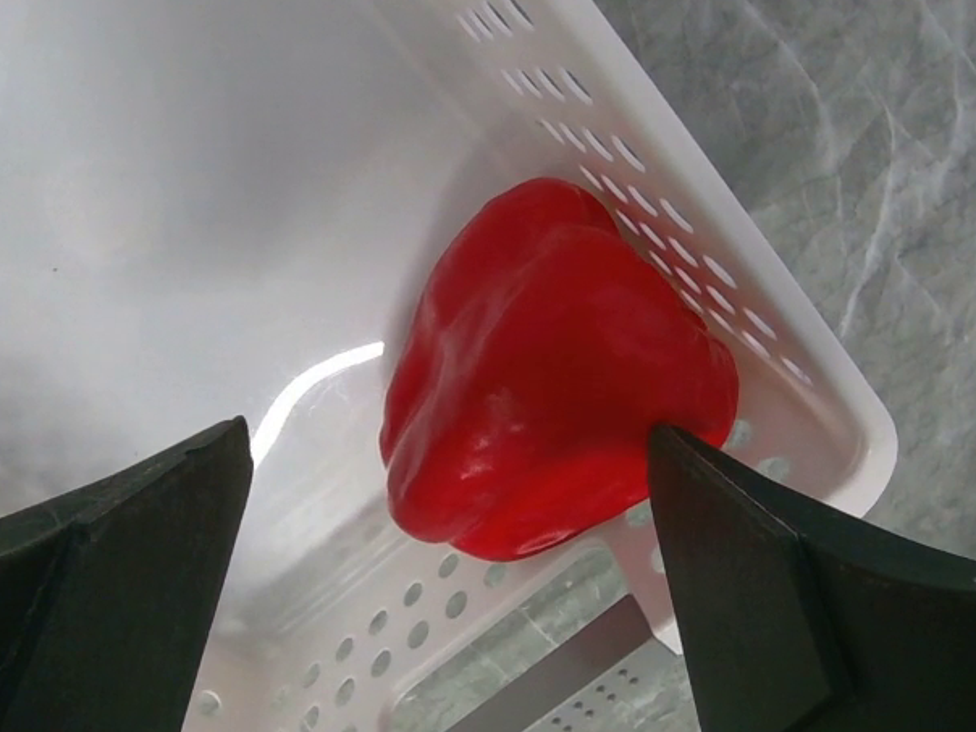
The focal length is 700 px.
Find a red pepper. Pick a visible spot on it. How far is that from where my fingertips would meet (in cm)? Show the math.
Where the fingertips would meet: pixel (449, 439), depth ≈ 14.9 cm
Red pepper: pixel (561, 354), depth ≈ 13.7 cm
Forward = object depth - fingertip depth = 13.7 - 14.9 = -1.2 cm
Right of the fingertips ≈ 2.2 cm
Down from the fingertips ≈ -1.8 cm
Total distance = √(forward² + right² + down²) = √((-1.2)² + 2.2² + (-1.8)²) = 3.1 cm
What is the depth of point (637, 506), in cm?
16.7
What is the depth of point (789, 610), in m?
0.081
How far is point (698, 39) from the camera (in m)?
0.181
